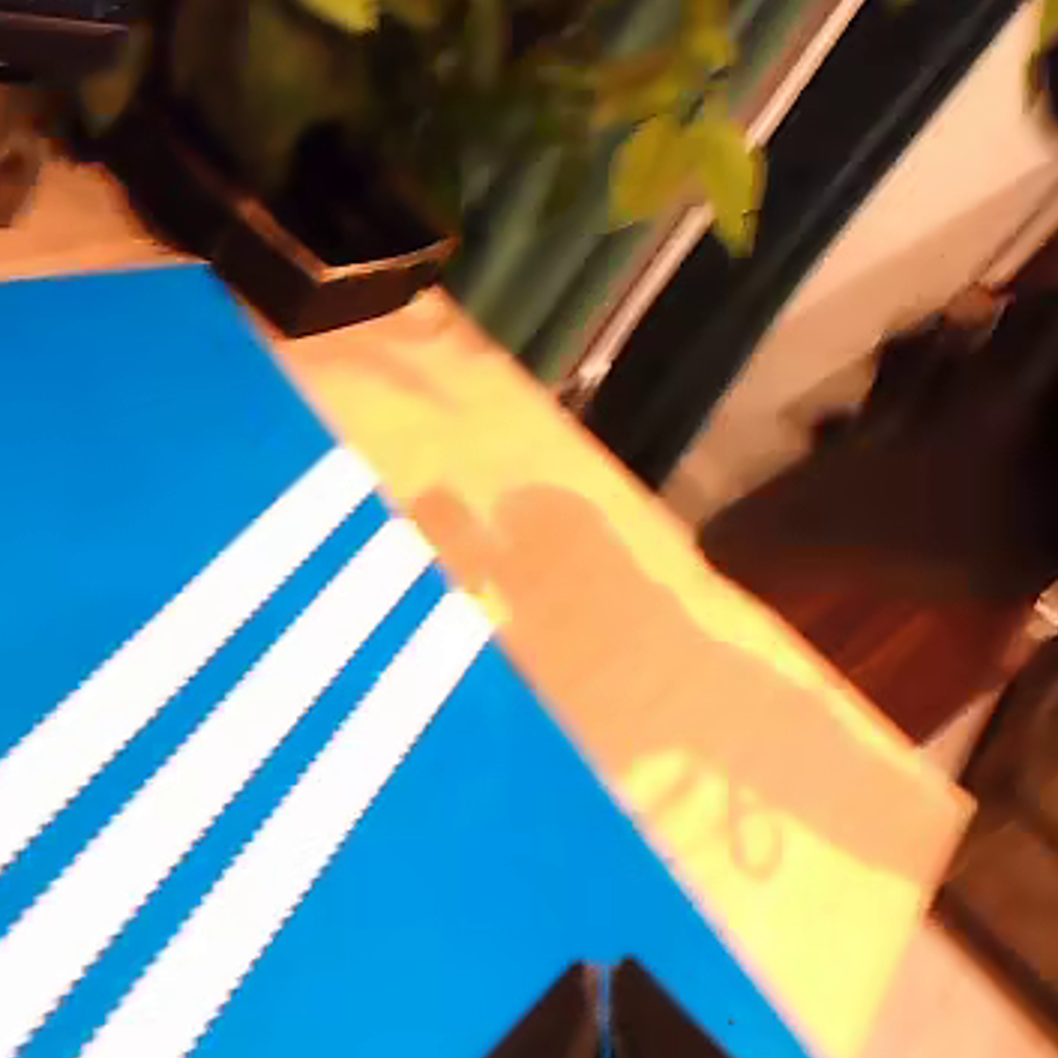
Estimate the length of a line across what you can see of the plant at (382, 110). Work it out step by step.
Real span ≈ 28.7 cm
Edges: (85, 110), (726, 110)
Span in the image = 726 − 85 = 641 px
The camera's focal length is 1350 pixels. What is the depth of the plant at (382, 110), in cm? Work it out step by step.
Depth = focal length × real span ÷ span in the image = 1350 × 28.7 ÷ 641 = 60.4 cm
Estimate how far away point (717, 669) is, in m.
0.667
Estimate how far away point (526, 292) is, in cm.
91.3
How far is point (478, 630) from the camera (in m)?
0.381
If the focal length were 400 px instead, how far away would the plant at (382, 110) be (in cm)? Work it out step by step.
Depth = focal length × real span ÷ span in the image = 400 × 28.7 ÷ 641 = 17.9 cm
